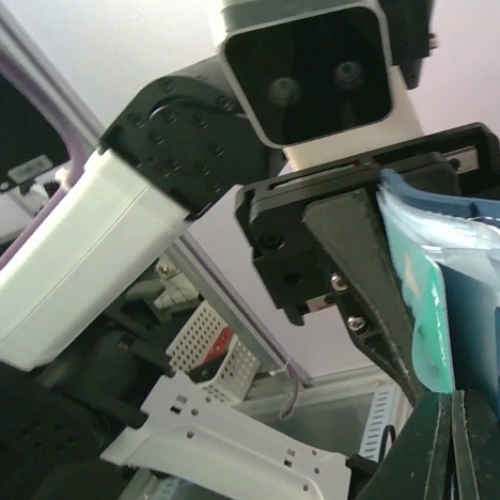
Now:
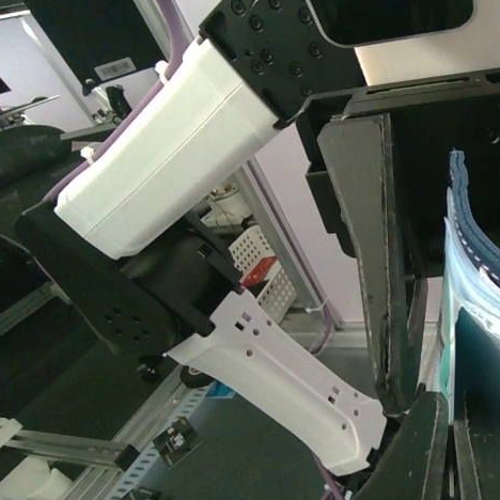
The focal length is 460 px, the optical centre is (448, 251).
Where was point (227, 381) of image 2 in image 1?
[171, 470]
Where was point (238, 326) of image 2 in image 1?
[174, 410]
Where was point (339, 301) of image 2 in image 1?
[301, 359]
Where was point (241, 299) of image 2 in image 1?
[174, 382]
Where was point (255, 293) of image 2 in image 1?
[216, 366]
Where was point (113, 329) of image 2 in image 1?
[34, 441]
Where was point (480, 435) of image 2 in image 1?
on the gripper
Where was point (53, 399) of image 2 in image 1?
out of view
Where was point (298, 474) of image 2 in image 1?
out of view
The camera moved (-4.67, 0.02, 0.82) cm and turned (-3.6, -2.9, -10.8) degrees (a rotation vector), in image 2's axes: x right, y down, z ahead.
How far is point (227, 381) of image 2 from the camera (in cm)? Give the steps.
Match in image 1: (171, 470)
Lens distortion: small
Corrected for the turn = (171, 470) rotated by (3.6, 2.9, 10.8) degrees = (176, 380)
Parallax in x = 176 - 227 = -51 px
Pixels from centre = 176 - 448 = -272 px
Depth = (focal length · move right - pixels from centre · move ahead) / parallax = (460 · (-4.67) - (-272) · 0.82) / (-51) = (-2148.2 - (-223.04)) / (-51) = -1925.16 / (-51) = 37.7 cm
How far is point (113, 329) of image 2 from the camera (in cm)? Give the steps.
Match in image 1: (34, 441)
Lens distortion: small
Corrected for the turn = (34, 441) rotated by (3.6, 2.9, 10.8) degrees = (58, 328)
Parallax in x = 58 - 113 = -55 px
Pixels from centre = 58 - 448 = -390 px
Depth = (focal length · move right - pixels from centre · move ahead) / parallax = (460 · (-4.67) - (-390) · 0.82) / (-55) = (-2148.2 - (-319.8)) / (-55) = -1828.4 / (-55) = 33.2 cm
